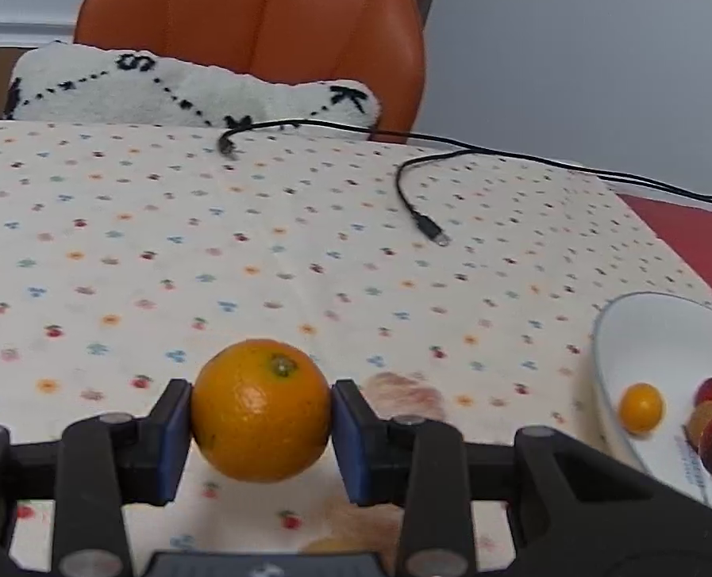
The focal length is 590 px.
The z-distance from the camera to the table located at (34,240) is 26.6 cm.
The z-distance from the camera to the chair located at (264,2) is 76.3 cm.
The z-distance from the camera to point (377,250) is 35.2 cm.
